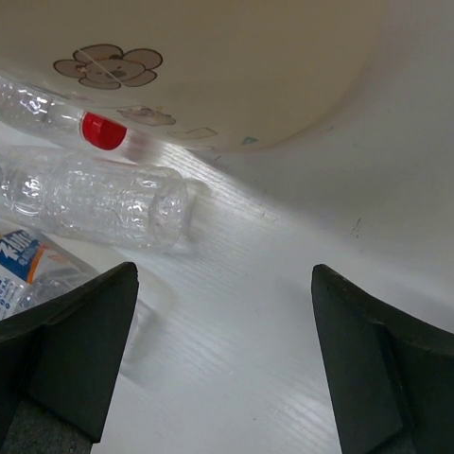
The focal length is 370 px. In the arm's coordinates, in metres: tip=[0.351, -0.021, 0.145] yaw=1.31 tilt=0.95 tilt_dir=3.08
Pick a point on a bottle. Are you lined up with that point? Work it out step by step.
Bottle: pixel (63, 193)
Going straight down, the gripper lands at: (279, 259)
Error right in the image ≈ -0.177 m
Error up in the image ≈ 0.053 m
Image right, in the arm's axes = (cos(yaw), sin(yaw)) = (cos(1.31), sin(1.31)) = (0.258, 0.966)
Image up, in the arm's axes = (-sin(yaw), cos(yaw)) = (-0.966, 0.258)
Move = error right · image right + error up · image up = -0.177 · (0.258, 0.966) + 0.053 · (-0.966, 0.258) = (-0.097, -0.157) m
New position = tip + move = (0.351, -0.021) + (-0.097, -0.157) = (0.254, -0.178) m
Distance to move = √((-0.097)² + (-0.157)²) = 0.185 m
Lined up (within 0.02 m)? 0.185 ≥ 0.02, so no
